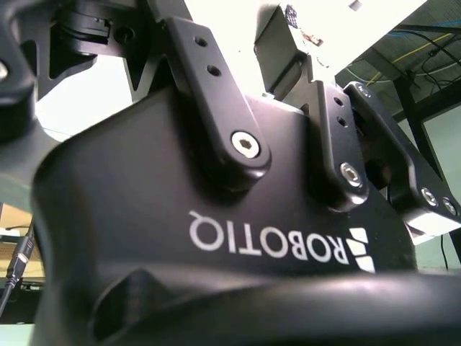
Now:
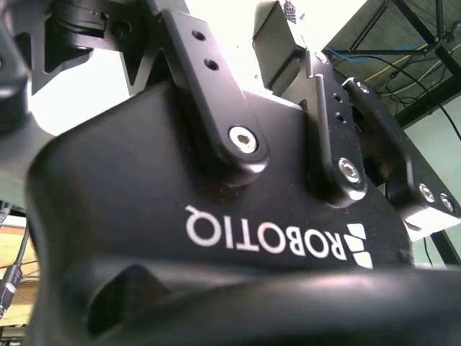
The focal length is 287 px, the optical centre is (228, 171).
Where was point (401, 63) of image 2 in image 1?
[443, 41]
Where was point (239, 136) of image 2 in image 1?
moved
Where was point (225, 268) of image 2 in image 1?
moved
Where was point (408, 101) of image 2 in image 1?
[444, 83]
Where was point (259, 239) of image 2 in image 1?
moved
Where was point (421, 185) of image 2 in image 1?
moved
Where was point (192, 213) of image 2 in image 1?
moved
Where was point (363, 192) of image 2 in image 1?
moved
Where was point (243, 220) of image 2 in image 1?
moved
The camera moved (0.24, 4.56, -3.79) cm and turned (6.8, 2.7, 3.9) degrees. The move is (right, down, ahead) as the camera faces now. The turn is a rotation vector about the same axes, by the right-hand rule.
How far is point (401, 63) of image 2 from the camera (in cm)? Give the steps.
In image 1: (443, 41)
Lens distortion: small
Without the rotation = (443, 41) rotated by (-6.8, -2.7, -3.9) degrees = (406, 71)
Parallax in y = 71 - 63 = 8 px, too small to triangulate
Depth ~ 132.6 cm
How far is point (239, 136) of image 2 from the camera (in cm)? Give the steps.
In image 1: it moved, so can't triangulate
Depth ~ 7.7 cm
